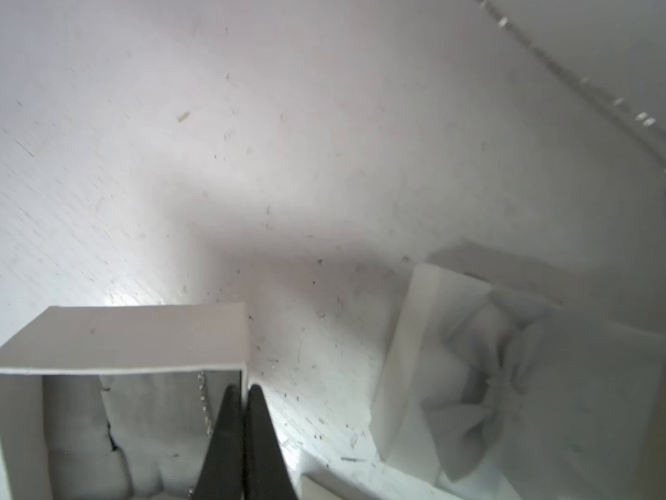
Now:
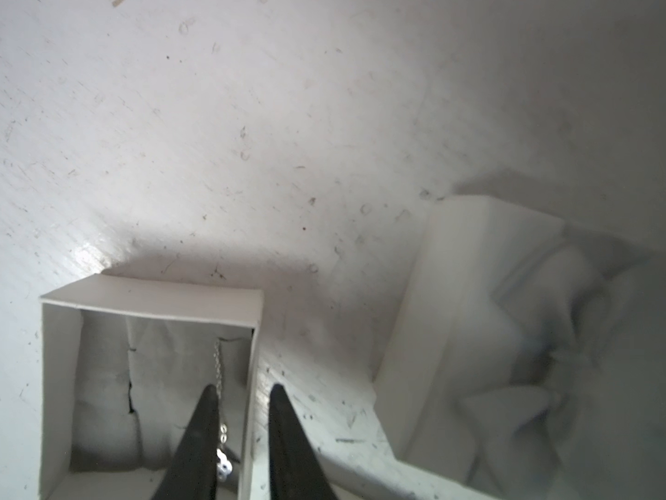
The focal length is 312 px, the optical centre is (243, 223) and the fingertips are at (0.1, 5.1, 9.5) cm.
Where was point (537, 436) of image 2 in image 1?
[478, 440]
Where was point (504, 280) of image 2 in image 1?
[451, 327]
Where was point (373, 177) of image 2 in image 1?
[365, 245]
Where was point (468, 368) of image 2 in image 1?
[429, 390]
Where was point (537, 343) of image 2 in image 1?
[478, 373]
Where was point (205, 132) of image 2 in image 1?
[240, 209]
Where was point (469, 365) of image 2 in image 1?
[430, 388]
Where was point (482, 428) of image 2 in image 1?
[437, 432]
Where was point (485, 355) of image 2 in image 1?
[441, 381]
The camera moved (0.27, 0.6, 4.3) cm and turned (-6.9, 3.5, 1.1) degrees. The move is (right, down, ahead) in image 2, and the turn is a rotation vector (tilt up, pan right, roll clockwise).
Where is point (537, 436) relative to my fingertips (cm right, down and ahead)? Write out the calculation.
In image 1: (478, 440)
Lens distortion: small
Corrected for the turn = (478, 440) rotated by (6.9, -3.5, -1.1) degrees = (438, 377)
Parallax in x = 438 − 537 = -99 px
Pixels from centre = 438 − 243 = 195 px
Depth = (focal length × move right − pixels from centre × move ahead) ÷ parallax = (312 × 0.27 − 195 × 4.3) ÷ (-99) = (84.24 − 838.5) ÷ (-99) = -754.26 ÷ (-99) = 7.6 cm
Right of the camera ≈ 7.2 cm
Down from the camera ≈ 4.9 cm
Offset = (right, down, depth) − fingertips = (7.2, 4.9, 7.6) − (0.1, 5.1, 9.5) = (7.1, -0.2, -1.9) cm
Is that point where the fingertips would close? no
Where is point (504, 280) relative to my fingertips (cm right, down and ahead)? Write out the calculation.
In image 1: (451, 327)
Lens distortion: small
Corrected for the turn = (451, 327) rotated by (6.9, -3.5, -1.1) degrees = (420, 280)
Parallax in x = 420 − 504 = -84 px
Pixels from centre = 420 − 243 = 177 px
Depth = (focal length × move right − pixels from centre × move ahead) ÷ parallax = (312 × 0.27 − 177 × 4.3) ÷ (-84) = (84.24 − 761.1) ÷ (-84) = -676.86 ÷ (-84) = 8.1 cm
Right of the camera = (x − centre x) × depth ÷ focal length = (504 − 243) × 8.1 ÷ 312 = 6.8 cm
Down from the camera = (y − centre y) × depth ÷ focal length = (280 − 223) × 8.1 ÷ 312 = 1.5 cm
Offset = (right, down, depth) − fingertips = (6.8, 1.5, 8.1) − (0.1, 5.1, 9.5) = (6.7, -3.6, -1.4) cm
Is that point where the fingertips would close? no
